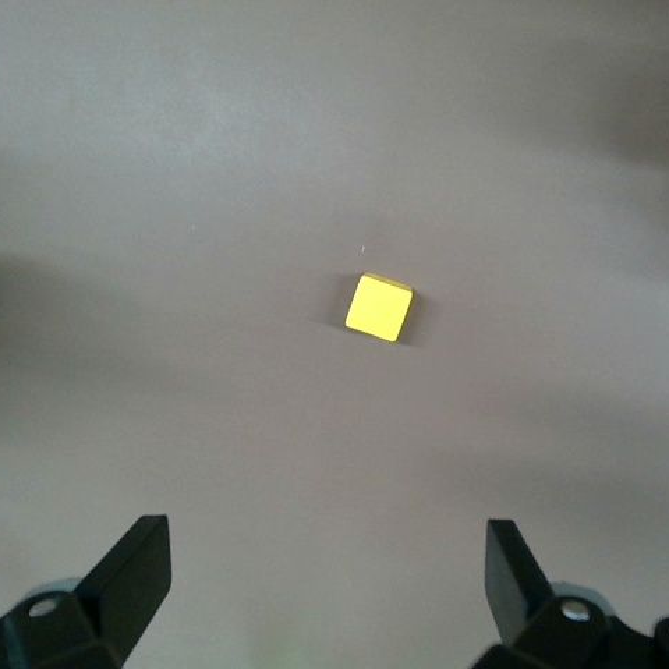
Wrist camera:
end effector tip to the block @ column 382, row 300 distance: 33.9 cm
